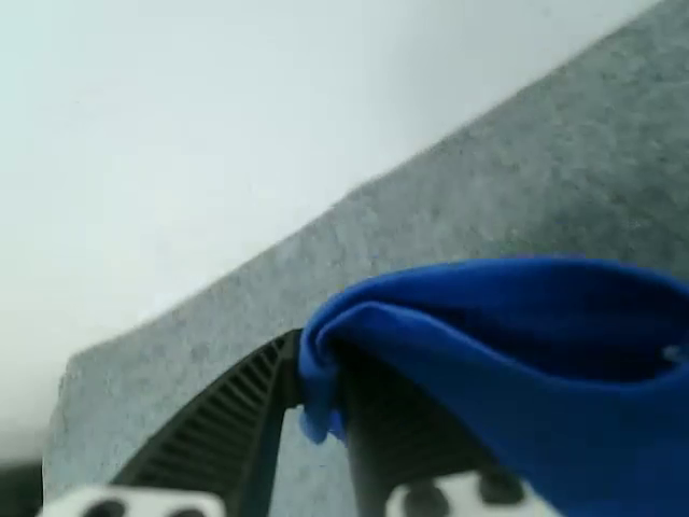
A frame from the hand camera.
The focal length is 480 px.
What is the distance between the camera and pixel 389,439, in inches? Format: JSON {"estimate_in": 3.6}
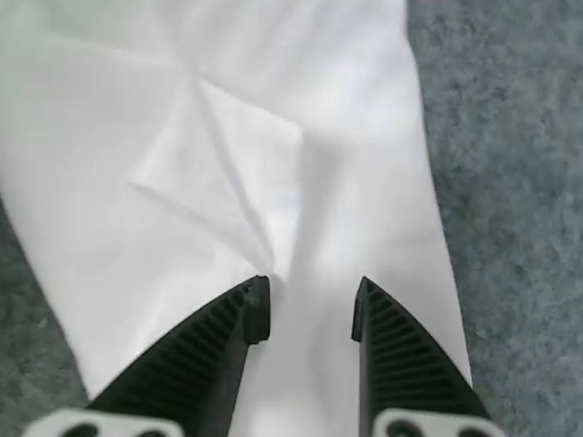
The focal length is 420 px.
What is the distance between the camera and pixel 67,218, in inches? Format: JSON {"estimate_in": 5.1}
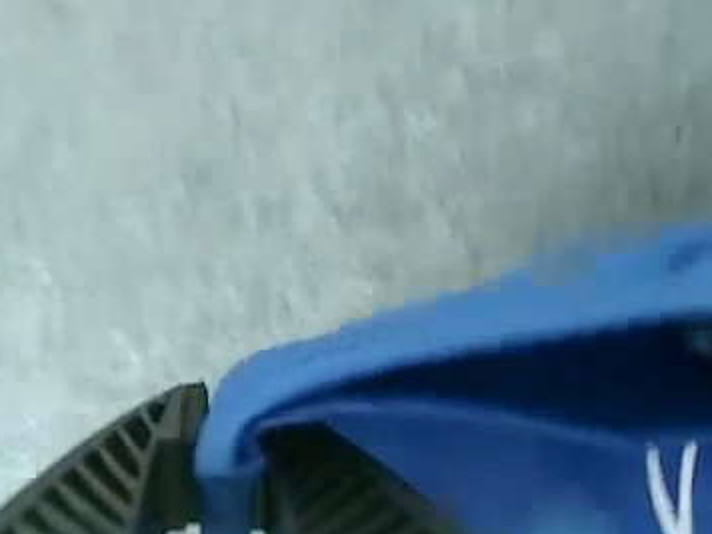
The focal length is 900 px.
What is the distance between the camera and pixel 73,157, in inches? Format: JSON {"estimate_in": 14.6}
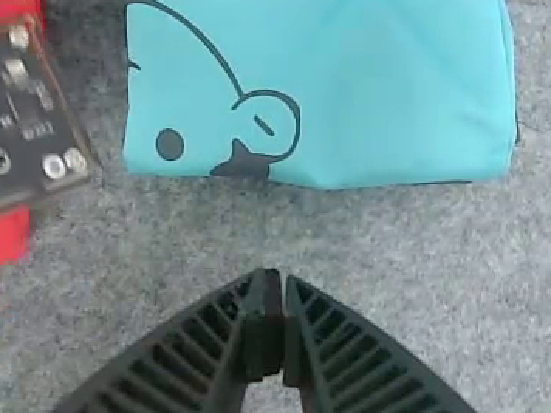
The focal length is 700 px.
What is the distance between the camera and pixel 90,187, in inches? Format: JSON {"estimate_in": 11.0}
